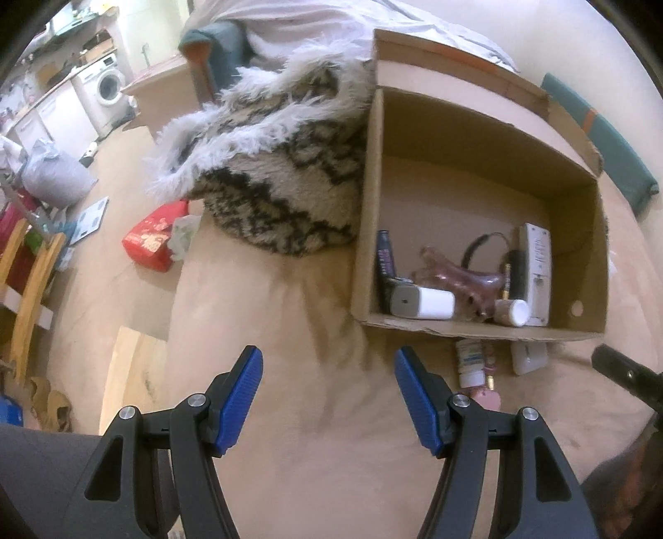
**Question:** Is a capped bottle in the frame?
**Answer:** yes

